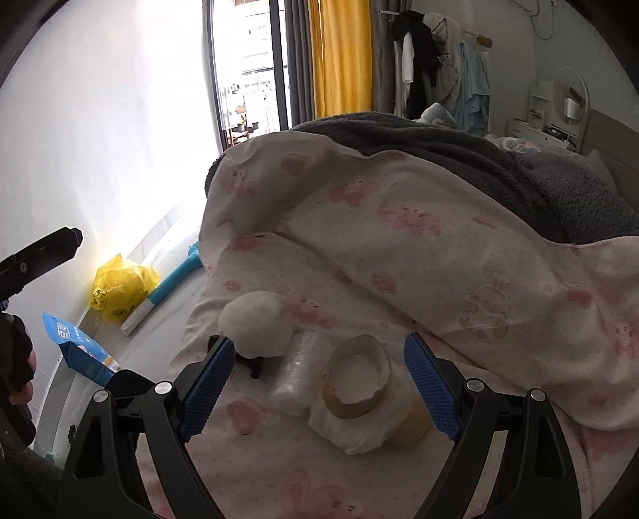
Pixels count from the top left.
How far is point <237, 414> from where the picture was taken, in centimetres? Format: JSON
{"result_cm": 15.6}
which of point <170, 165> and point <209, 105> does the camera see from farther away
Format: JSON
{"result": "point <209, 105>"}
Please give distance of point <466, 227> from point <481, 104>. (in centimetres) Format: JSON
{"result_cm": 185.4}
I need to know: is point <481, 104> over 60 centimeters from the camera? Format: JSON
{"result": true}
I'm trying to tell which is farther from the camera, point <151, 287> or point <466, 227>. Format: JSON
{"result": "point <151, 287>"}
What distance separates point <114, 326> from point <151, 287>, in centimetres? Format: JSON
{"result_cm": 26.2}
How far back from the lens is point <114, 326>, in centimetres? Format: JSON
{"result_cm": 75.7}
